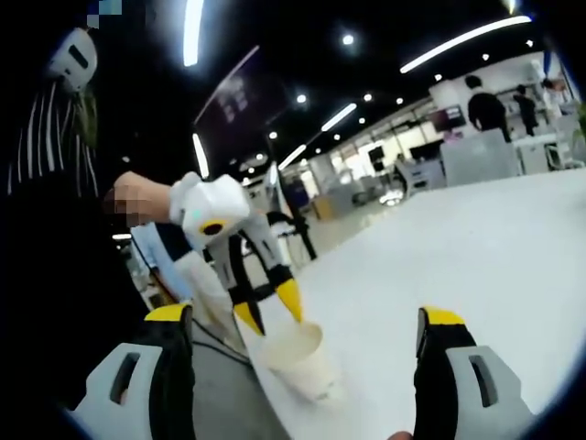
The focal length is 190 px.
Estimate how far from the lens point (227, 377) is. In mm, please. 224 mm
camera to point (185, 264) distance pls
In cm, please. 106.9 cm
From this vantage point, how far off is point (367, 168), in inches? 197.2 in
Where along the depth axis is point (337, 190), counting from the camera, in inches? 205.8 in
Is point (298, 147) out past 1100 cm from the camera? no
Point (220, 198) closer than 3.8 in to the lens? no
